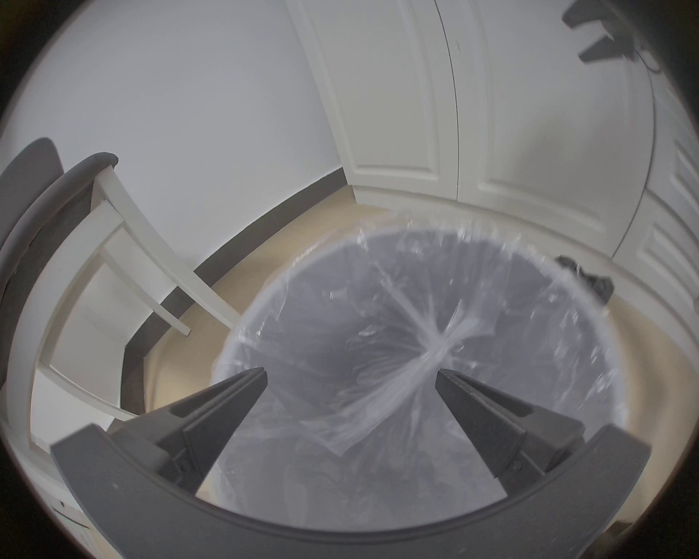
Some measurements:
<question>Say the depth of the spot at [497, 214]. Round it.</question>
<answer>Roughly 36 cm.</answer>
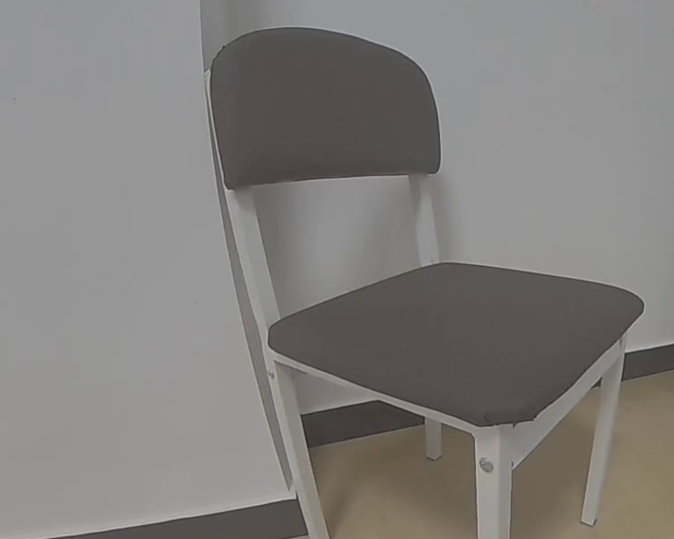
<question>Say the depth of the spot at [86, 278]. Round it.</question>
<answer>Roughly 64 cm.</answer>
